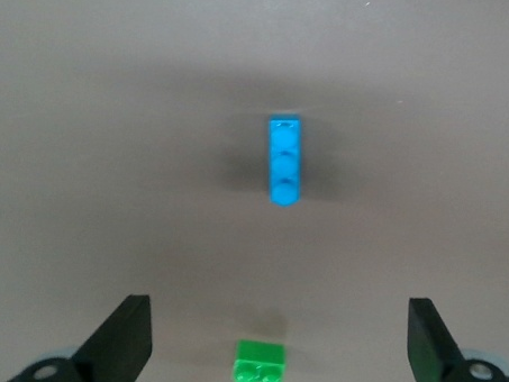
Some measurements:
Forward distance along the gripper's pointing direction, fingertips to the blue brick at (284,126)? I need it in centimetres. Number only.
30.4

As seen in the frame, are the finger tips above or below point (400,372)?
above

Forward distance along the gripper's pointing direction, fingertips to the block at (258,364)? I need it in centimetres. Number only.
36.1

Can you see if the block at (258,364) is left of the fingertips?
yes

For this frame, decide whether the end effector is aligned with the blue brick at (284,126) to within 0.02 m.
no

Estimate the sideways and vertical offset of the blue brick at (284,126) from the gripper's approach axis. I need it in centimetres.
left 1.6, then up 5.2

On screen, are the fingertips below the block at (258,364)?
no

